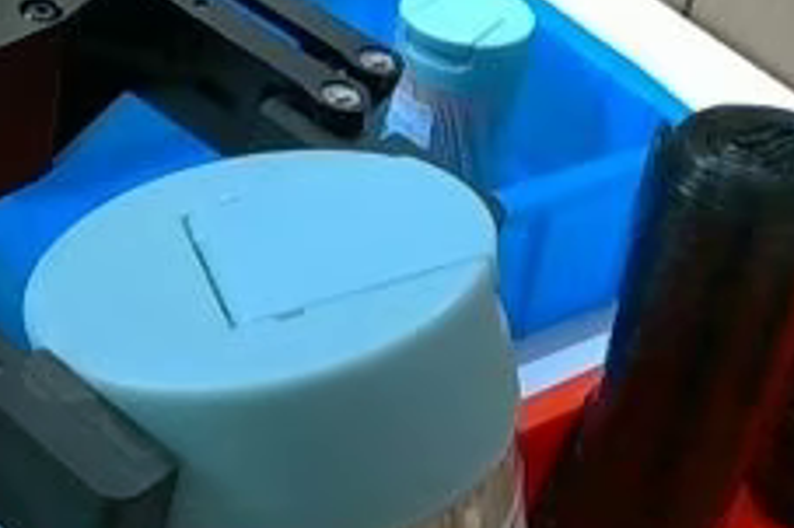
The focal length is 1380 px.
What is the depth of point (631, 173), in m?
0.453
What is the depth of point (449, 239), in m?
0.140
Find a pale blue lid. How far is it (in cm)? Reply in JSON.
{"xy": [285, 312], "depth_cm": 13.1}
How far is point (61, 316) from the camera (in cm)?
13.4
